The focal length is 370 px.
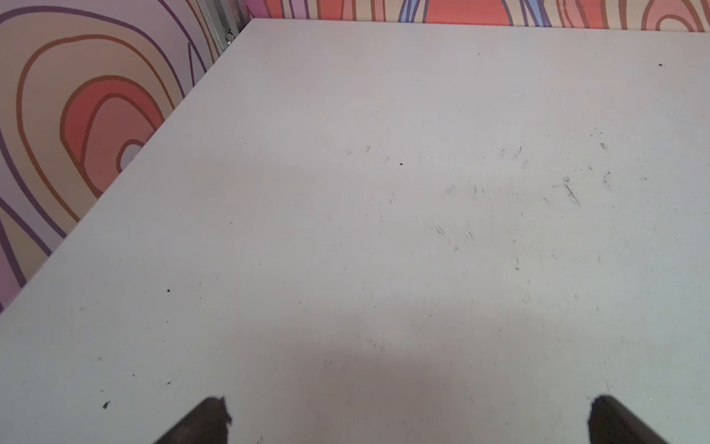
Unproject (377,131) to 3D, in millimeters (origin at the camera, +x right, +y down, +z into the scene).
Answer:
(19, -64, 278)

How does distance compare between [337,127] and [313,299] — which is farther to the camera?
[337,127]

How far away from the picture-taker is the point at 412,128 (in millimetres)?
275

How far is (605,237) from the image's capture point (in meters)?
0.194

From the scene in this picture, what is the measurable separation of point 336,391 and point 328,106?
20.6 cm

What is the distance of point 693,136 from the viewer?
226 mm

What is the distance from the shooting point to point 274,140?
0.950 ft

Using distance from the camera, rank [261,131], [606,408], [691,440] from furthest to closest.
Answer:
1. [261,131]
2. [691,440]
3. [606,408]

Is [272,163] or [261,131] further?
[261,131]

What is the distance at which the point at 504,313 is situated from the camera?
179 millimetres

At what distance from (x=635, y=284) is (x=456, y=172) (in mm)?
118

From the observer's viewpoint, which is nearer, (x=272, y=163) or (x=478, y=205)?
(x=478, y=205)

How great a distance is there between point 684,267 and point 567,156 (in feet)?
0.300

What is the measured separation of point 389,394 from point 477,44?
0.974ft

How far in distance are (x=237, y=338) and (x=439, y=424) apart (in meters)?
0.105

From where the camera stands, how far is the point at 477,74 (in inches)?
11.95

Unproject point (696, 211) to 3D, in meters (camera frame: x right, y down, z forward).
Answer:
(0.200, -0.005, 0.193)

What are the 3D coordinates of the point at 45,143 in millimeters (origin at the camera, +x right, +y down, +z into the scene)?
(-222, -54, 305)

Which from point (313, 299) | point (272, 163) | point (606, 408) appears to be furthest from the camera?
point (272, 163)

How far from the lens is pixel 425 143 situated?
26.3 centimetres

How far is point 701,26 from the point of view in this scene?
1.064 ft

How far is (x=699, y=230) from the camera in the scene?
186 mm

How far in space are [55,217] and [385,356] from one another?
0.924 ft
